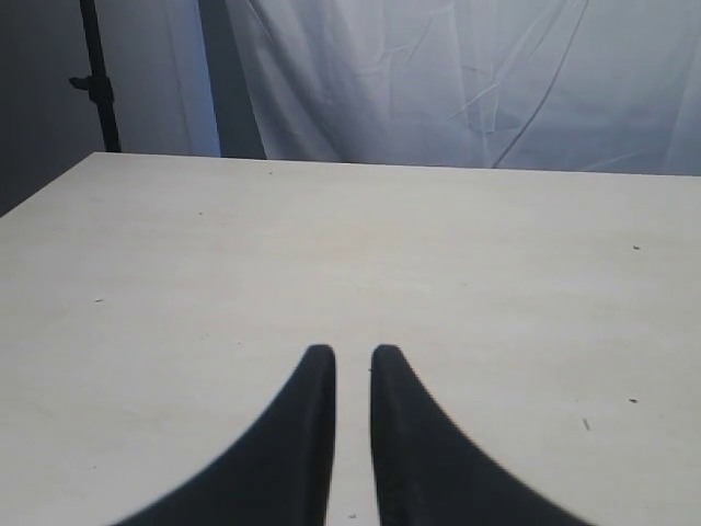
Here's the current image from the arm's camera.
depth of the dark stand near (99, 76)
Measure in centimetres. 73.7
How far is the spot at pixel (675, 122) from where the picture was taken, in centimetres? 76.4
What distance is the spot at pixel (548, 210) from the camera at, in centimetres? 58.0
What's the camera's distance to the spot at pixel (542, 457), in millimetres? 316
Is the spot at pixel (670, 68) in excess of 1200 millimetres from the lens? No
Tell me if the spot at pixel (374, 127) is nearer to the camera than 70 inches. Yes
